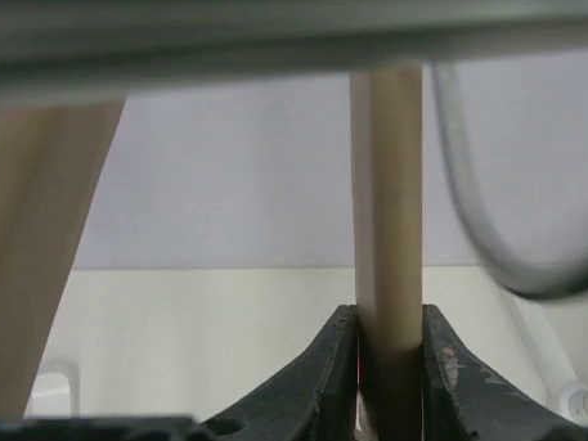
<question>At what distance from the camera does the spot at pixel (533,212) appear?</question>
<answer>54.5 cm, roughly.</answer>
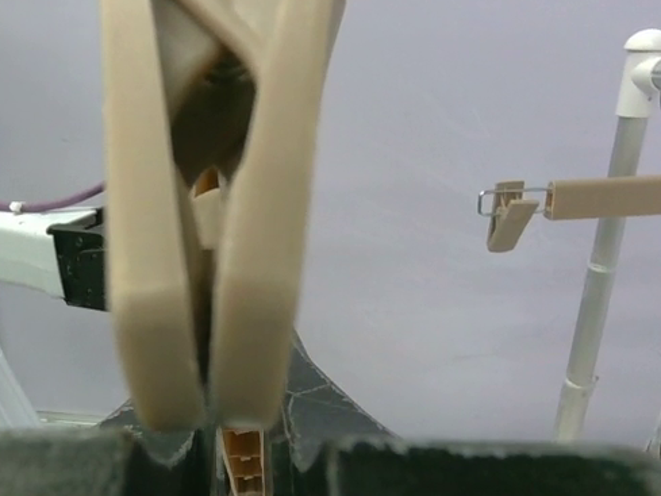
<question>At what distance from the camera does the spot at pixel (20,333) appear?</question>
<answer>83.0 cm, roughly.</answer>
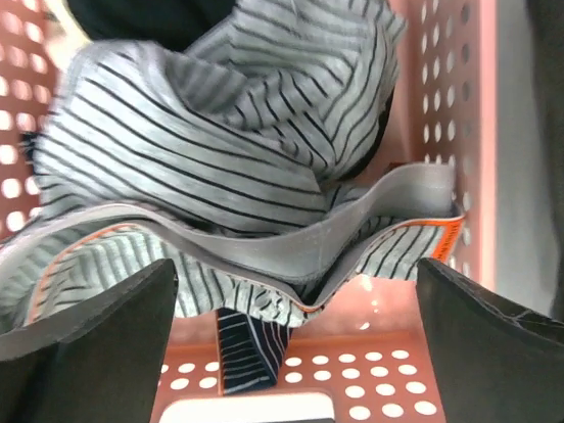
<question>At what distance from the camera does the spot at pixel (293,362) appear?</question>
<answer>23.3 cm, roughly.</answer>
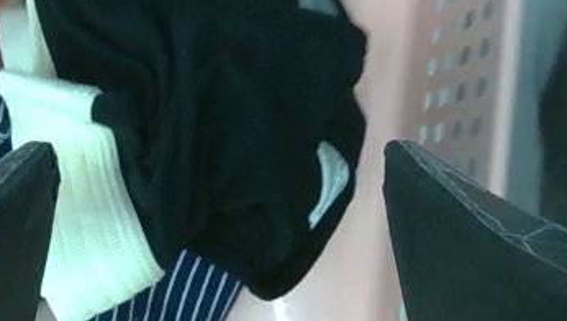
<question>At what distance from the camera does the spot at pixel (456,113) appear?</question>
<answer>28.7 cm, roughly.</answer>
